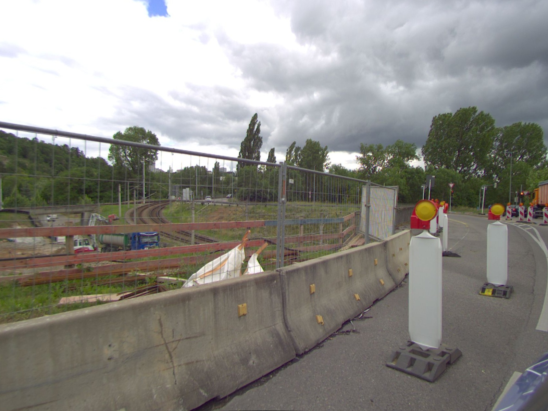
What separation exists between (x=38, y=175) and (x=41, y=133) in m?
0.28

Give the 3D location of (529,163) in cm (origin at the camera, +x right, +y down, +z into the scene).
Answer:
(5505, -878, 7477)

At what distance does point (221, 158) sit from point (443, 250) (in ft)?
33.3

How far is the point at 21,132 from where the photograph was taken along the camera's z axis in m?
2.21

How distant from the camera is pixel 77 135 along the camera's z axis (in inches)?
95.7

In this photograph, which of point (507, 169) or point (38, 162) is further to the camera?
point (507, 169)

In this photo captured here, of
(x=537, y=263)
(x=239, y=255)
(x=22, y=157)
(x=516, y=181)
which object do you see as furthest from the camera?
(x=516, y=181)

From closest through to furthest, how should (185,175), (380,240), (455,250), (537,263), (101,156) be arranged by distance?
(101,156)
(185,175)
(380,240)
(537,263)
(455,250)

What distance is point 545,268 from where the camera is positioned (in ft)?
27.3

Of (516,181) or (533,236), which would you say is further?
(516,181)

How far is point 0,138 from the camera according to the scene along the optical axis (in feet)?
6.98

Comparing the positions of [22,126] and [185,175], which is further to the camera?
[185,175]

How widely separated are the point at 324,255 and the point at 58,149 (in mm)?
7089

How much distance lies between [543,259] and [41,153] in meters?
11.7

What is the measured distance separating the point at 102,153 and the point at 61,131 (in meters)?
0.31

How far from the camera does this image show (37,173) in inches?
91.6

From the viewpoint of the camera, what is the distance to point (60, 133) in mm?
2366

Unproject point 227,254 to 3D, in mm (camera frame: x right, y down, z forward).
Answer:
(-1095, 1115, 8061)

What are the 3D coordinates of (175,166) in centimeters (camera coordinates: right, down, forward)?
(-89, -34, 305)

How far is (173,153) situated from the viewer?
317 cm

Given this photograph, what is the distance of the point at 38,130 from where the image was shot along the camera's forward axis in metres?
2.28

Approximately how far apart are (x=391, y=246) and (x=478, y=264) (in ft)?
11.5

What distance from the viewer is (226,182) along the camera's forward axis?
357 cm
